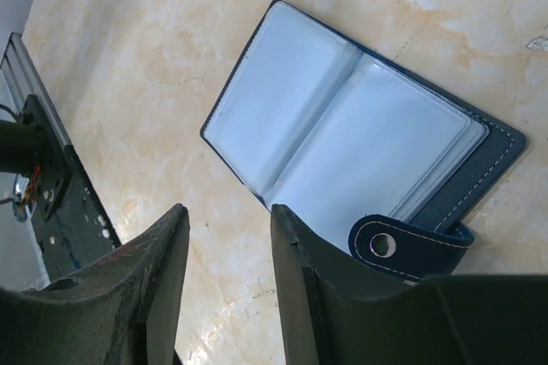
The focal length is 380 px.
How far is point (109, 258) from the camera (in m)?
0.091
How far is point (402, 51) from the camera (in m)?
0.181
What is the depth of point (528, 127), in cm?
14.3
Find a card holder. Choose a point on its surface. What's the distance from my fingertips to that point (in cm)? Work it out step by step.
Where the fingertips would meet: pixel (231, 212), depth: about 14.9 cm
Card holder: pixel (432, 237), depth: about 14.2 cm
Forward = object depth - fingertip depth = 14.2 - 14.9 = -0.7 cm
Right of the fingertips: about 7.6 cm
Down from the fingertips: about 0.9 cm
Distance = sqrt(forward^2 + right^2 + down^2) = sqrt((-0.7)^2 + 7.6^2 + 0.9^2) = 7.7 cm
